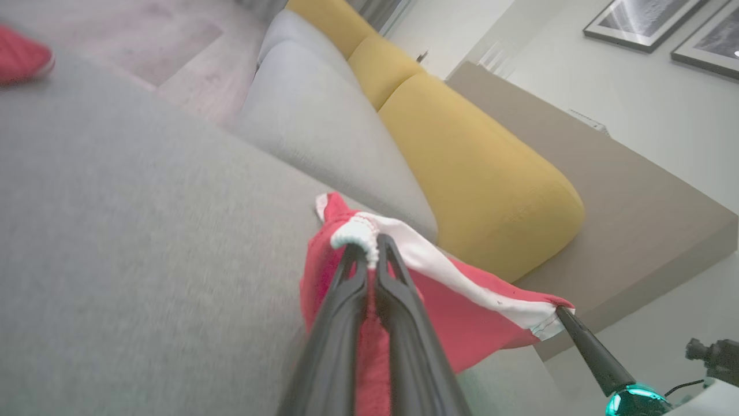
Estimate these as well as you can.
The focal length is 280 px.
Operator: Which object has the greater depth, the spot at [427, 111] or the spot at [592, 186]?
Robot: The spot at [427, 111].
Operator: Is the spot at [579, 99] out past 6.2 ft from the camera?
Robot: No.
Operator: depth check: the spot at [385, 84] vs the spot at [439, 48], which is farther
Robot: The spot at [439, 48].
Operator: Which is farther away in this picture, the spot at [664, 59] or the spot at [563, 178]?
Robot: The spot at [664, 59].
